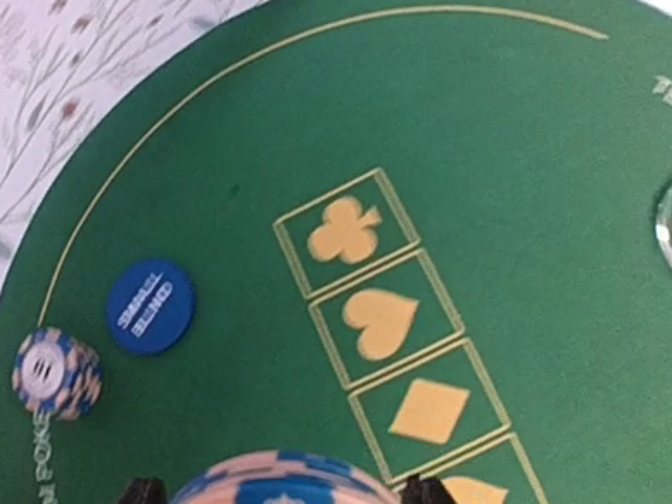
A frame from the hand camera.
point (x=54, y=220) farther than point (x=638, y=85) by:
5.0 cm
point (x=130, y=449)/point (x=256, y=85) farther from lens:
Point (x=256, y=85)
estimated 3D distance, point (x=54, y=220) to point (x=173, y=264):
9.0 cm
lens-to-point (x=391, y=226) distance:
26.9 cm
